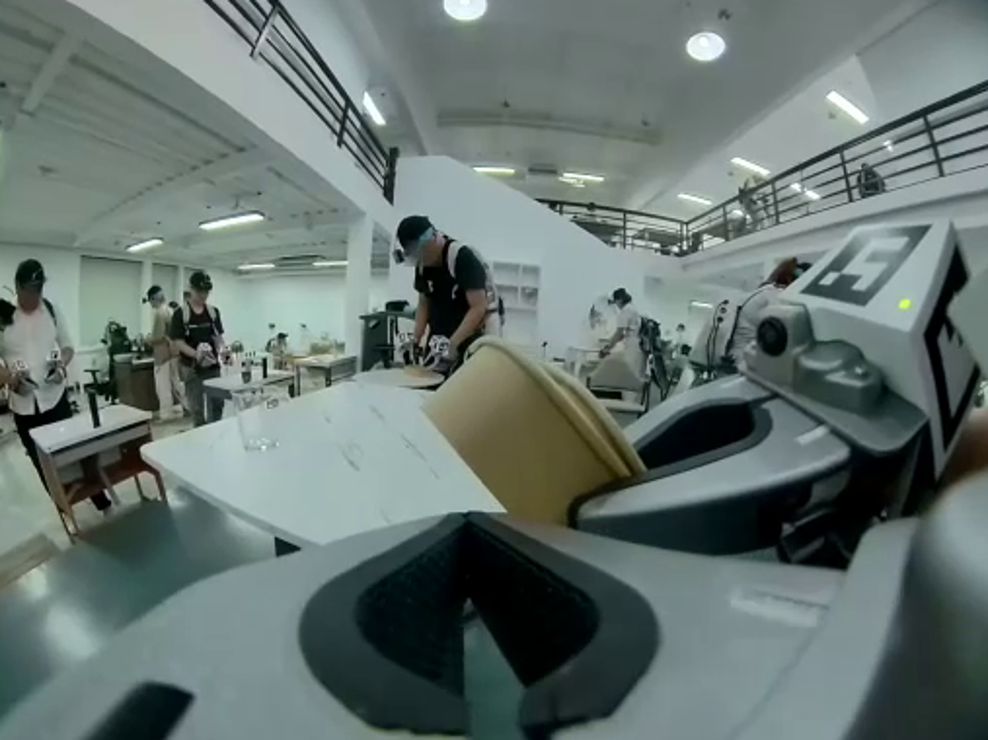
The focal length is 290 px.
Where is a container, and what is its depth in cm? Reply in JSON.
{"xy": [519, 437], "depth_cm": 11.6}
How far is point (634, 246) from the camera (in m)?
5.279
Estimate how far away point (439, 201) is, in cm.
405.9
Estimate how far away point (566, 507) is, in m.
0.111
